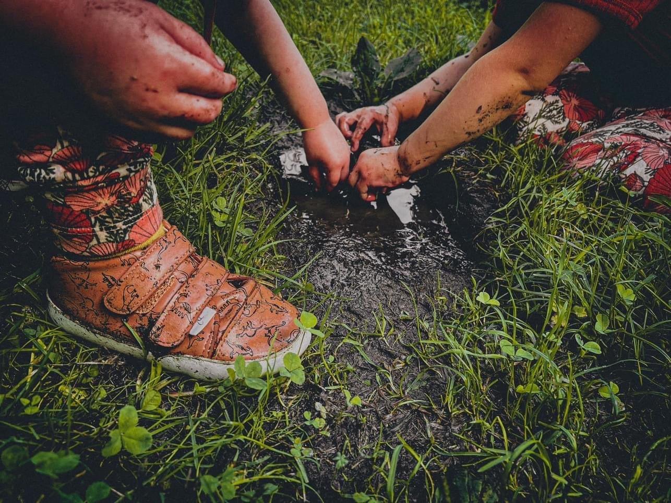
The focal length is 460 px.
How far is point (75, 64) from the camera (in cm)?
20.7
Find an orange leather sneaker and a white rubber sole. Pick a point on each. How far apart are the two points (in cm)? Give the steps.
Orange leather sneaker: at (174, 308), depth ~ 29.8 cm
White rubber sole: at (175, 360), depth ~ 30.5 cm
Difference in the image plane ~ 3.5 cm
Depth difference = 30.5 - 29.8 = 0.7 cm
Straight-line distance = sqrt(difference in the image plane**2 + depth difference**2) = sqrt(3.5**2 + 0.7**2) = 3.6 cm
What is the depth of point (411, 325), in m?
0.36
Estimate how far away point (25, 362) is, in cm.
31.3
